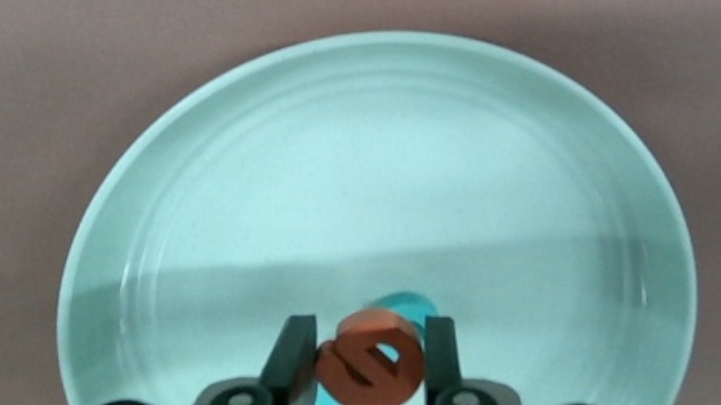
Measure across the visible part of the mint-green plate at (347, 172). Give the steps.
Physical size: about 18.2 cm
Edges: (83, 219), (687, 240)
Size in pixels = sqrt((687 - 83)^2 + (240 - 219)^2) = 604 px
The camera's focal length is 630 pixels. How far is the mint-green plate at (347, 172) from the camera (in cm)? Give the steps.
Depth = focal length * physical size / size in pixels = 630 * 18.2 / 604 = 19.0 cm
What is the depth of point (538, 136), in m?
0.201
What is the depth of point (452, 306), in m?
0.218
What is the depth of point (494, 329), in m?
0.222
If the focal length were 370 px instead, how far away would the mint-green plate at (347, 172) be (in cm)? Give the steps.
Depth = focal length * physical size / size in pixels = 370 * 18.2 / 604 = 11.1 cm
